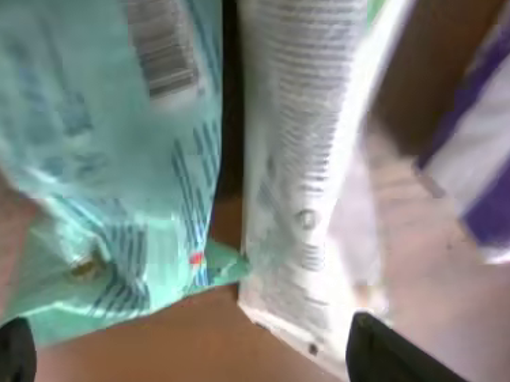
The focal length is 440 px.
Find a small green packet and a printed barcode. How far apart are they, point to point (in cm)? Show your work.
Small green packet: pixel (49, 37), depth ≈ 9.1 cm
Printed barcode: pixel (155, 11), depth ≈ 9.4 cm
Gap across the image ≈ 2.3 cm
Depth gap = 9.4 - 9.1 = 0.3 cm
Distance = sqrt(gap across the image^2 + depth gap^2) = sqrt(2.3^2 + 0.3^2) = 2.3 cm
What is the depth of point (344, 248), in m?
0.117
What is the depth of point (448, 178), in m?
0.138
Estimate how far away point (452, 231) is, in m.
0.190
